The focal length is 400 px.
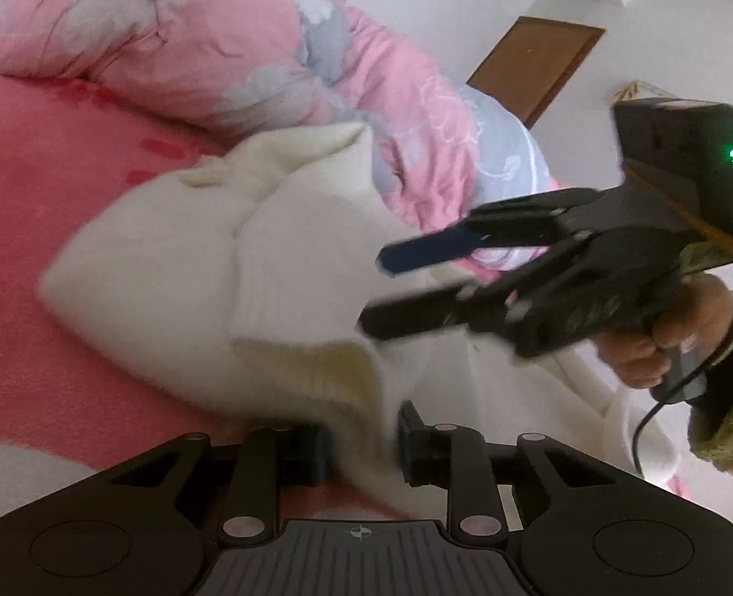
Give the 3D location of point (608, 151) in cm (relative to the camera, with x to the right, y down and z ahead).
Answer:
(112.1, -69.6, 153.2)

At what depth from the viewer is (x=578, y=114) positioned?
1.712 metres

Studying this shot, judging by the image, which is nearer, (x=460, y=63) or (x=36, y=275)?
(x=36, y=275)

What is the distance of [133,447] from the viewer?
0.095m

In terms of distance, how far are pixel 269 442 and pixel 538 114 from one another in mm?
2347

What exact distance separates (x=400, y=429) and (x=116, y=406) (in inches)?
3.45

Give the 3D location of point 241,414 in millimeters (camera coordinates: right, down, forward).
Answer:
(-39, 36, 117)

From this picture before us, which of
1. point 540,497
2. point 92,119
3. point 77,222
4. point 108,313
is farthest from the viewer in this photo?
point 92,119

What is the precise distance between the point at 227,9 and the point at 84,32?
0.138 metres

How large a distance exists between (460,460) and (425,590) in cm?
4.2

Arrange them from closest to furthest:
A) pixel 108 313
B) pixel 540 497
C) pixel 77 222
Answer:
pixel 540 497
pixel 108 313
pixel 77 222

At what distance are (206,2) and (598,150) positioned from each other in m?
1.848

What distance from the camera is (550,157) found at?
5.886 ft

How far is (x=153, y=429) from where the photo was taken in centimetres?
10.5

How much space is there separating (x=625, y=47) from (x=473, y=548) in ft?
8.108

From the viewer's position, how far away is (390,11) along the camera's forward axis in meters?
2.017

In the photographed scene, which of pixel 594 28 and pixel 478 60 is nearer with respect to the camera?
pixel 594 28

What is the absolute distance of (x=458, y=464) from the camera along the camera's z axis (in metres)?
0.083

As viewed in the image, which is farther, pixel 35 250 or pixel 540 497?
pixel 35 250

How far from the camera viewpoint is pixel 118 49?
27.3 cm

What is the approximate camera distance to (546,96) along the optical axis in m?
1.891

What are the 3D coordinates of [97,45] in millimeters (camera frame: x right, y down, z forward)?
(-247, -239, 253)

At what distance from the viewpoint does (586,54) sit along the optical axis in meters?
1.730
